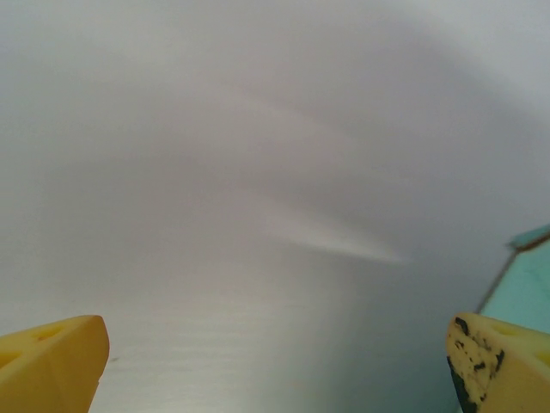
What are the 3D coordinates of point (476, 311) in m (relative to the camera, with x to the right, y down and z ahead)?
(0.139, 0.071, 0.227)

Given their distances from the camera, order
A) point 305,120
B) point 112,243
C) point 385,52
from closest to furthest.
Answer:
point 112,243 → point 305,120 → point 385,52

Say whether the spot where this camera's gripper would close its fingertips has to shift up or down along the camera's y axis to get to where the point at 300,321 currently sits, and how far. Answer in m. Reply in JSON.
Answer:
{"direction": "down", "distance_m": 0.024}

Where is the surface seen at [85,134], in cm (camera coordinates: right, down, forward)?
(-7.9, -3.1, 14.2)

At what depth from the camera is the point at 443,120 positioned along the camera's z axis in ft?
0.782

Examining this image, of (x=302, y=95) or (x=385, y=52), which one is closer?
(x=302, y=95)

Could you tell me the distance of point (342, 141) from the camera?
0.198 metres

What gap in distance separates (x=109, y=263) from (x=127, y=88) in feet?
0.257

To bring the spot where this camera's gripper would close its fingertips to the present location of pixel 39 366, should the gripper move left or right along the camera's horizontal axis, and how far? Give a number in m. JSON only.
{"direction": "left", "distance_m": 0.050}

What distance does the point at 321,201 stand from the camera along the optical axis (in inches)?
7.35

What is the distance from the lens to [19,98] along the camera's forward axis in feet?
0.440

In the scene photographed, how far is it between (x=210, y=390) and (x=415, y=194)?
0.164m

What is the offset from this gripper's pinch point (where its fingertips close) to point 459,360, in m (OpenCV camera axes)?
(0.047, 0.006, -0.005)

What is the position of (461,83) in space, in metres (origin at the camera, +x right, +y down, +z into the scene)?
(0.143, -0.093, 0.253)

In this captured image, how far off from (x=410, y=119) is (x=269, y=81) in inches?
4.06

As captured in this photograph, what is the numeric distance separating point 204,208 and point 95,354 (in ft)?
0.267

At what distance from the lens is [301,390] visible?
0.548 ft

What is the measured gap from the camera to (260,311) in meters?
0.164

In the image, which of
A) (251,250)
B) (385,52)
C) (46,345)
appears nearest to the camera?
(46,345)

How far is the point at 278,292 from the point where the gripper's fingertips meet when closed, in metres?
0.076

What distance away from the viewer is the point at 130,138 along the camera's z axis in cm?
15.0

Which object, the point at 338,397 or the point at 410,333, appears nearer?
the point at 338,397

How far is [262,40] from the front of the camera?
0.185 m

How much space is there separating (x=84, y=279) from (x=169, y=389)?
59 millimetres

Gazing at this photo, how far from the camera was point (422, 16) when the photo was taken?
0.801 feet

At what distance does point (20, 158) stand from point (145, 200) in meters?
0.049
